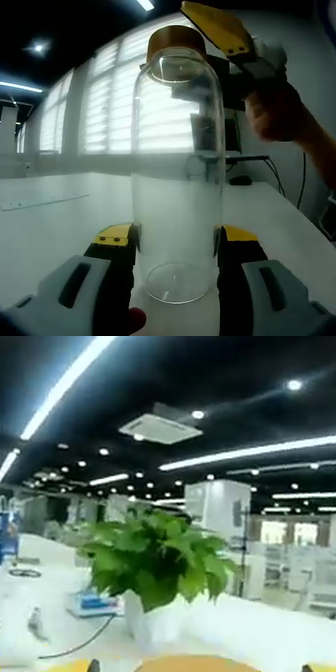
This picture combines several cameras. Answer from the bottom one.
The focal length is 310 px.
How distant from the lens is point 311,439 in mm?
3912

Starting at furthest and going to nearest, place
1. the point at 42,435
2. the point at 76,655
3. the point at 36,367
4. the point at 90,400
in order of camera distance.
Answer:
the point at 42,435 > the point at 90,400 > the point at 36,367 > the point at 76,655

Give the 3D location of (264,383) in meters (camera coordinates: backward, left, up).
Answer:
(-3.110, -1.026, 1.326)

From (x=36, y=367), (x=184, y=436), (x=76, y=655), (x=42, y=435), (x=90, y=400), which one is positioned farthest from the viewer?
(x=42, y=435)

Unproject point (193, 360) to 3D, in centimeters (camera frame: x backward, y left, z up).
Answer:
(-293.6, -23.4, 147.0)

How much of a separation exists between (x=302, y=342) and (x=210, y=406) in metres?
1.593

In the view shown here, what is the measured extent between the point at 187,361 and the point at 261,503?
2.869 meters

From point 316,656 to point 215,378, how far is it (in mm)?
3117

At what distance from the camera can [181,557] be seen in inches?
24.85

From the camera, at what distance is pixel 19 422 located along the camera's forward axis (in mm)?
4578

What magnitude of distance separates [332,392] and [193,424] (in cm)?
193.1

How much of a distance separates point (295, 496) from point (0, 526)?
4461 mm

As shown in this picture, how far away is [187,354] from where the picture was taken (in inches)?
112.99

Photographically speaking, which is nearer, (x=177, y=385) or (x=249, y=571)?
(x=177, y=385)

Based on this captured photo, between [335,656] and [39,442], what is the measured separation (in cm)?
565.3

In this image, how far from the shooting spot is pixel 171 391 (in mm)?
3580

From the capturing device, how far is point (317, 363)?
2554 millimetres

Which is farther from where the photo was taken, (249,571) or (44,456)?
(44,456)

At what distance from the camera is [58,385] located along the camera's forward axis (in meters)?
3.346

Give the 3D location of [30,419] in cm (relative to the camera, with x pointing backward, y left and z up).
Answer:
(-448.8, 221.2, 134.2)

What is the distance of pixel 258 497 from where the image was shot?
5.080m

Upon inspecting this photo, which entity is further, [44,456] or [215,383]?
[44,456]

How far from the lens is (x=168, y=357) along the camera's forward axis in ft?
9.679
